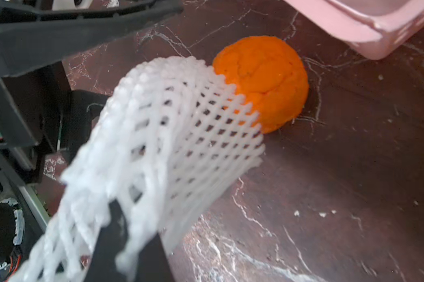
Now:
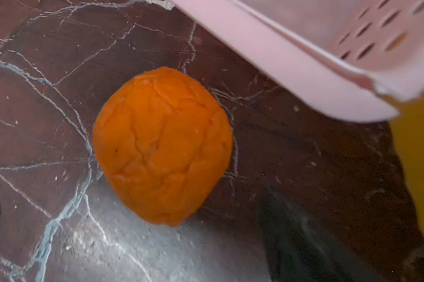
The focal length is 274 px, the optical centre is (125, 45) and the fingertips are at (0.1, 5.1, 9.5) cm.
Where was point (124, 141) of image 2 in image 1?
[231, 67]
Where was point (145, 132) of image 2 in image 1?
[245, 66]
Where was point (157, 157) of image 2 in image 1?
[249, 81]
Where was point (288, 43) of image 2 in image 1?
[330, 5]
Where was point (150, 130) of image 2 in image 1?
[249, 65]
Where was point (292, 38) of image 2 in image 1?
[333, 2]
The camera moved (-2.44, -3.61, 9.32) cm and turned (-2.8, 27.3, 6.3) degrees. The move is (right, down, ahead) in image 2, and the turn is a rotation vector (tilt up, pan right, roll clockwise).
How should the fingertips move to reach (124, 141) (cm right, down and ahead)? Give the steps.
Match in image 1: (231, 67)
Lens distortion: small
Corrected for the turn = (231, 67) rotated by (2.8, -27.3, -6.3) degrees = (97, 48)
Shift in y = 48 − 141 = -93 px
Pixels from centre = 48 − 45 = 3 px
Depth = (focal length × move down − pixels from centre × move ahead) ÷ shift = (274 × (-3.61) − 3 × 9.32) ÷ (-93) = (-989.14 − 27.96) ÷ (-93) = -1017.1 ÷ (-93) = 10.9 cm
Right of the camera ≈ 0.0 cm
Down from the camera ≈ 3.6 cm
From the fingertips = (right, down, depth) − fingertips = (0.0, 3.6, 10.9) − (0.1, 5.1, 9.5) = (-0.1, -1.5, 1.4) cm
If I closed now, would that point be between the fingertips? no
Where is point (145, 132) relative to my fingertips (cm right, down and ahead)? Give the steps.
Match in image 1: (245, 66)
Lens distortion: small
Corrected for the turn = (245, 66) rotated by (2.8, -27.3, -6.3) degrees = (108, 46)
Shift in y = 46 − 132 = -86 px
Pixels from centre = 46 − 45 = 1 px
Depth = (focal length × move down − pixels from centre × move ahead) ÷ shift = (274 × (-3.61) − 1 × 9.32) ÷ (-86) = (-989.14 − 9.32) ÷ (-86) = -998.46 ÷ (-86) = 11.6 cm
Right of the camera ≈ 0.8 cm
Down from the camera ≈ 3.5 cm
From the fingertips = (right, down, depth) − fingertips = (0.8, 3.5, 11.6) − (0.1, 5.1, 9.5) = (0.7, -1.6, 2.1) cm
If I closed now, would that point be between the fingertips? no
